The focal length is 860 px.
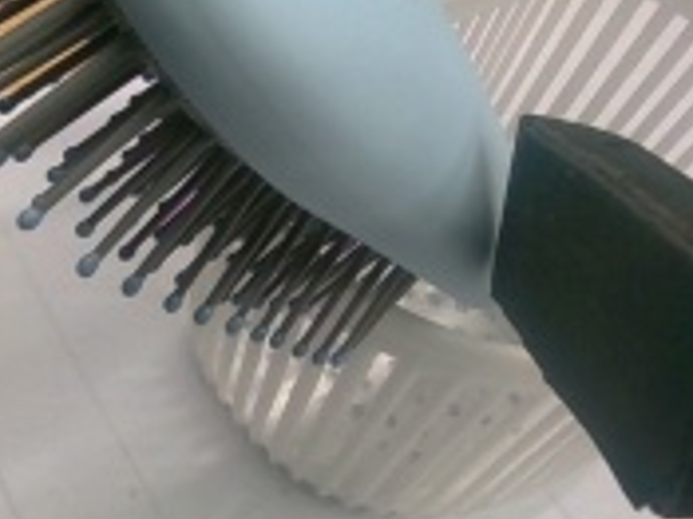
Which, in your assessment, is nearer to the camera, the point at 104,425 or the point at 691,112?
the point at 104,425

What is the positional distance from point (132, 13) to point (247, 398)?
14.1 cm

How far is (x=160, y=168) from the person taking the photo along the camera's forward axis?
0.086 meters

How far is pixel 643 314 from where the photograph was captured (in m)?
0.090

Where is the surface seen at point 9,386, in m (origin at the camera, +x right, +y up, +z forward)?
(-0.086, -0.033, 0.210)

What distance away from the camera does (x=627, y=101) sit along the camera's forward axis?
9.51 inches

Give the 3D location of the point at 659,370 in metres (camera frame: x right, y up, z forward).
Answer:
(0.029, -0.010, 0.088)

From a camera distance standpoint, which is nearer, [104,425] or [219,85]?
[219,85]

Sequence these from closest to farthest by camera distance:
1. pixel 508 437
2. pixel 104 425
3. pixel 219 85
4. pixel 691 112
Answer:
pixel 219 85 → pixel 508 437 → pixel 104 425 → pixel 691 112

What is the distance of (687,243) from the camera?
85 mm

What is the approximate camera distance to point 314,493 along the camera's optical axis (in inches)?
8.55

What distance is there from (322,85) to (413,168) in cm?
1.8

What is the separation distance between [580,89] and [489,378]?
0.122 metres

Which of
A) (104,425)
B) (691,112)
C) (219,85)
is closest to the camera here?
(219,85)

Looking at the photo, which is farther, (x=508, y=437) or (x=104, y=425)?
(x=104, y=425)

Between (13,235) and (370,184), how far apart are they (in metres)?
0.176

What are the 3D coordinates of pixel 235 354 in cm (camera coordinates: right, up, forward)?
(-2.6, -2.2, 19.8)

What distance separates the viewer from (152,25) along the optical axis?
7.2 centimetres

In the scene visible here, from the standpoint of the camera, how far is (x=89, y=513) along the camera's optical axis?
19.8cm

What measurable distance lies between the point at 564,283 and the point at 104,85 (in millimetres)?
56

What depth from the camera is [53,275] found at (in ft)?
0.757

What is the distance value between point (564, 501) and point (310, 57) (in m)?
0.188

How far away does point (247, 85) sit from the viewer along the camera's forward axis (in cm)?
7.4
